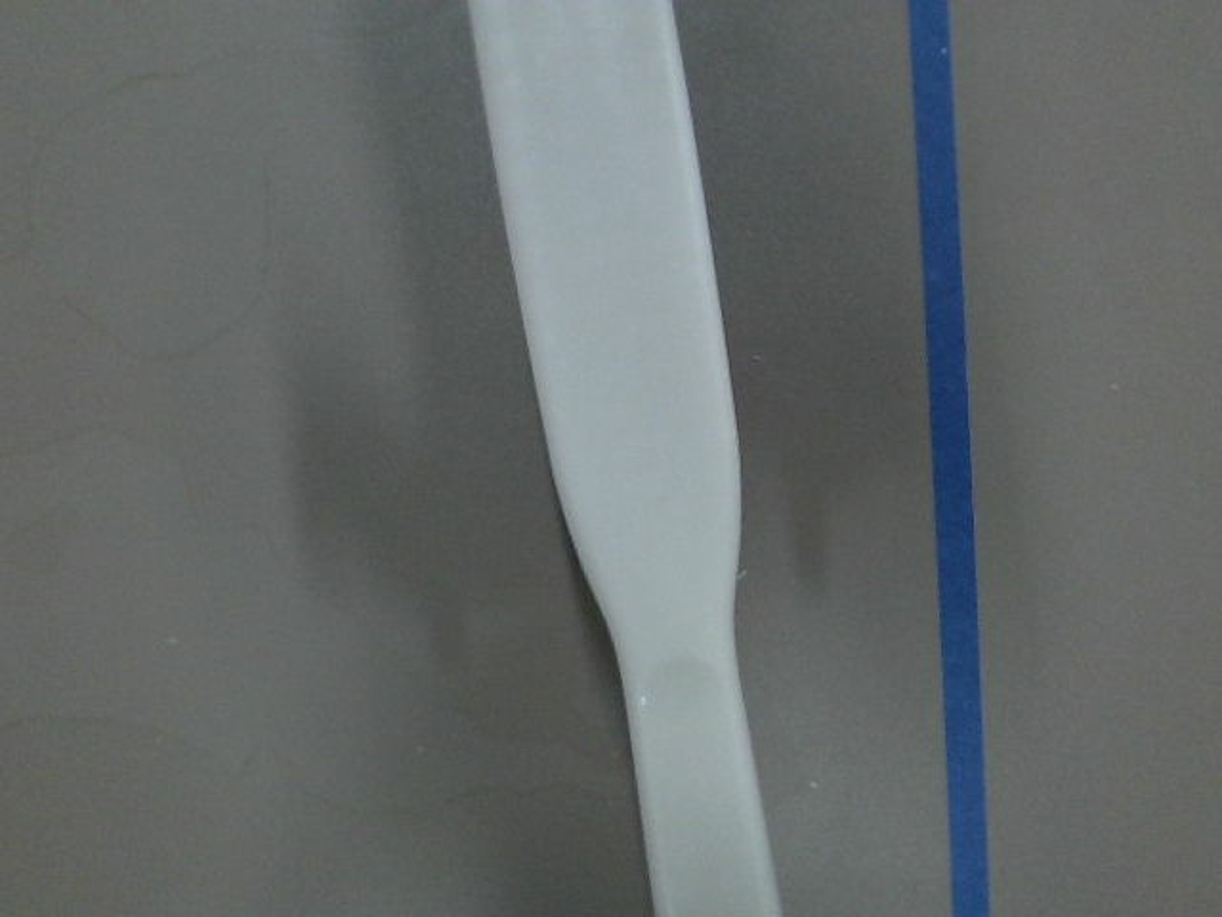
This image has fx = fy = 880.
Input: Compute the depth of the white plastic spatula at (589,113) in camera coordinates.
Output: ~165 millimetres
